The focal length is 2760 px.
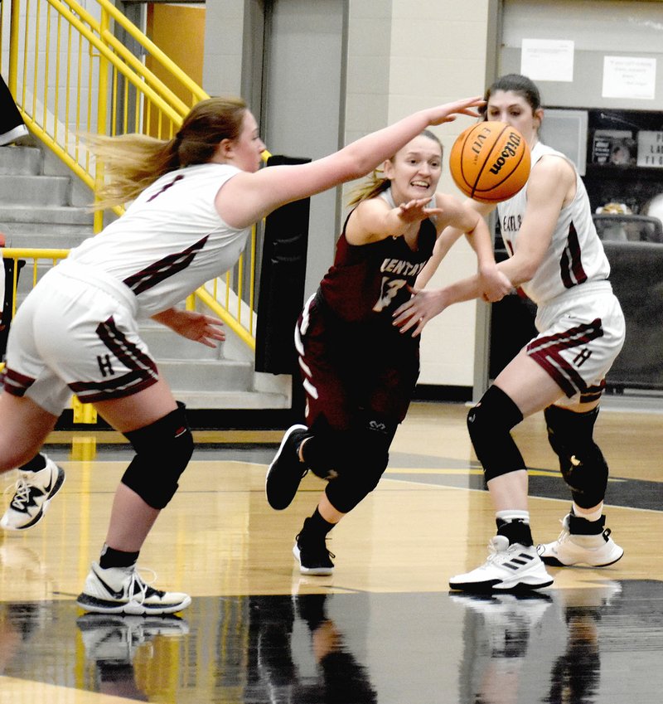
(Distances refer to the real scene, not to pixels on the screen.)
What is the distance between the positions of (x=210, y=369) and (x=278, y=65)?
630cm

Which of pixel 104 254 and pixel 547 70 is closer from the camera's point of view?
pixel 104 254

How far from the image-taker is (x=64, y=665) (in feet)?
20.9

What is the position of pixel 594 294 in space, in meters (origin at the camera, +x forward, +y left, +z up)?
(9.12, -0.87, 0.19)

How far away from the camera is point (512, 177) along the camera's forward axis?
8.33 metres

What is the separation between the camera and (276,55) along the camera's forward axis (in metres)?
23.7

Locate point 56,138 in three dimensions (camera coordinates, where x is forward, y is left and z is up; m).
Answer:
(20.79, 2.07, 1.60)

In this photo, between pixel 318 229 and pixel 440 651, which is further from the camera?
pixel 318 229

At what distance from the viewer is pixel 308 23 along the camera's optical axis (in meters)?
23.6

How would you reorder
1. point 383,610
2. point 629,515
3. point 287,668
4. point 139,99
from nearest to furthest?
point 287,668 < point 383,610 < point 629,515 < point 139,99

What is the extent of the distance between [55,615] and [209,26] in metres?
16.3

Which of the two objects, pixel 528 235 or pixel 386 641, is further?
pixel 528 235

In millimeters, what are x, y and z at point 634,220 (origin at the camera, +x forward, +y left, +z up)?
(22717, -2489, 1076)

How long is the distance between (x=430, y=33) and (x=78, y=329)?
15.7m

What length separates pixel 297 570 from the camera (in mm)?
9116

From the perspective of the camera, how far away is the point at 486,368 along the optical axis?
22.8 metres

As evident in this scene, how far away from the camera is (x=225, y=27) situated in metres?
23.2

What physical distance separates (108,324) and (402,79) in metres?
15.5

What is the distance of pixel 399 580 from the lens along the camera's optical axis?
8883 millimetres

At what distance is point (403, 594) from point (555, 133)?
14682mm

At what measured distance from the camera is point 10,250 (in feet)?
53.5

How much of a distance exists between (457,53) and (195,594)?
1474cm

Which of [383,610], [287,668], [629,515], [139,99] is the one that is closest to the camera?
[287,668]
